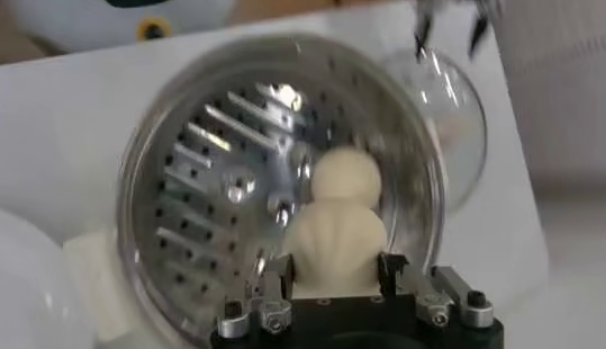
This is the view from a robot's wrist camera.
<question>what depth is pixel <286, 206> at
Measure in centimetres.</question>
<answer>38.2 centimetres</answer>
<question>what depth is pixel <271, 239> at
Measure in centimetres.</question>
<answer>37.7 centimetres</answer>
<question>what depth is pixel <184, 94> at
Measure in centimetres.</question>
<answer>33.0 centimetres</answer>
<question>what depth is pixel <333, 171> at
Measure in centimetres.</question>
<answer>36.7 centimetres</answer>
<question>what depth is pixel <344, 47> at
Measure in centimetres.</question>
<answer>33.2 centimetres</answer>
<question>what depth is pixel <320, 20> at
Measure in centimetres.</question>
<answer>57.6 centimetres</answer>
